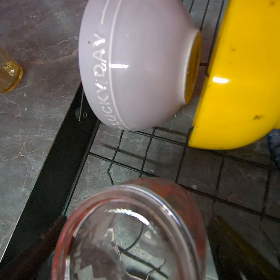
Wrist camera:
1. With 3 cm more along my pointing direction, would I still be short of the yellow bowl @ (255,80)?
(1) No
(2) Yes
(1) No
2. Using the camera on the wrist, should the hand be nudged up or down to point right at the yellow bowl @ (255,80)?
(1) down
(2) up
(2) up
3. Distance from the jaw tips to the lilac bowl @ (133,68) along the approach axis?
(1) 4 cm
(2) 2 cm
(1) 4 cm
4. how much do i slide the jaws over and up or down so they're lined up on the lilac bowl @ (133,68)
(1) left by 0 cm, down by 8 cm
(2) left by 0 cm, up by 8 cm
(2) left by 0 cm, up by 8 cm
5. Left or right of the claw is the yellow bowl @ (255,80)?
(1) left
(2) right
(2) right
